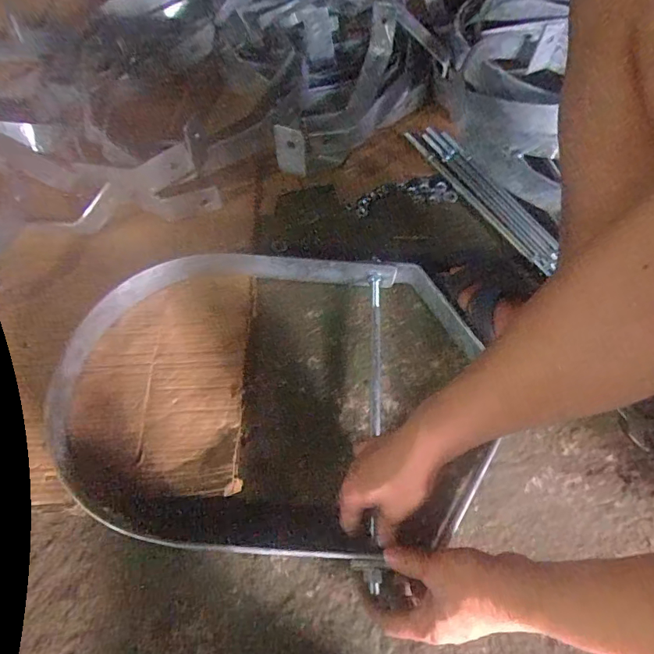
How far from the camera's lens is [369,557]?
1.443 feet

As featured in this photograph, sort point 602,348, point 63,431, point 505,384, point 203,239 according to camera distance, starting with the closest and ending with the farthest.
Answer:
point 602,348
point 505,384
point 63,431
point 203,239

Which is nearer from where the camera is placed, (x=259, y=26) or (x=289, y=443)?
(x=289, y=443)

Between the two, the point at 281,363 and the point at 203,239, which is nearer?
the point at 281,363

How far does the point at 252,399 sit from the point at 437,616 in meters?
0.308

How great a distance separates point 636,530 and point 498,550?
0.517ft

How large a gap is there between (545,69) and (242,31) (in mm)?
571

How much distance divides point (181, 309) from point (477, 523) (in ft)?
1.530

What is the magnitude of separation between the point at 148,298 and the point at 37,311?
0.529 feet

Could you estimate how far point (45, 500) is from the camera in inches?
19.93

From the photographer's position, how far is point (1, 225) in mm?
674

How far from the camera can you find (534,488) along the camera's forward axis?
51.8 centimetres

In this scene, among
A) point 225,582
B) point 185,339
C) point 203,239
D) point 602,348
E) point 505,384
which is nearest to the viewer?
point 602,348

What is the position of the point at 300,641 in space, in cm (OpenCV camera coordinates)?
(-2.7, 31.1, 44.3)

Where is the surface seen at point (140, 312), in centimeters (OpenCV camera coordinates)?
(-26.3, -2.0, 62.9)

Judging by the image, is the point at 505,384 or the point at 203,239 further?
the point at 203,239

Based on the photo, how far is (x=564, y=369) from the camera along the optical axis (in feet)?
0.980

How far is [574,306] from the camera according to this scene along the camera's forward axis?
11.25 inches

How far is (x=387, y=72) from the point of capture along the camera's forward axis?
86.6 cm

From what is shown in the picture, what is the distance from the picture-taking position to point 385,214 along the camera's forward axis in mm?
742

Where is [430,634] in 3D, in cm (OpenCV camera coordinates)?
(8.7, 25.8, 37.6)

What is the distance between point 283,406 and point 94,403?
23.3 centimetres

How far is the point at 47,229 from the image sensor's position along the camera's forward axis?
0.689 meters
